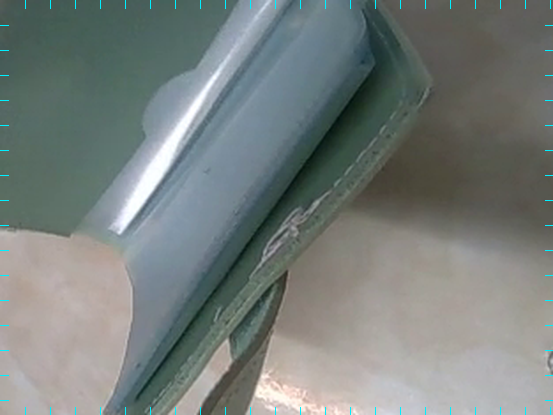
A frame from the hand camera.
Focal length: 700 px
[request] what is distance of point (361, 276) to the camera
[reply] 174 millimetres
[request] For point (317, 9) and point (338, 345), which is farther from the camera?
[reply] point (338, 345)
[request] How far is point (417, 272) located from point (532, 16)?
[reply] 60 millimetres
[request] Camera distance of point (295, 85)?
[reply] 151 millimetres
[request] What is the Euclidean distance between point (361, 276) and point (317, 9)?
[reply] 64 millimetres
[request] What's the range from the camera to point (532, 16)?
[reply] 153 millimetres
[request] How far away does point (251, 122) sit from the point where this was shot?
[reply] 158 millimetres
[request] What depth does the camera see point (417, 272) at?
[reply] 167 millimetres
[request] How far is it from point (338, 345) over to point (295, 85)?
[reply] 67 millimetres
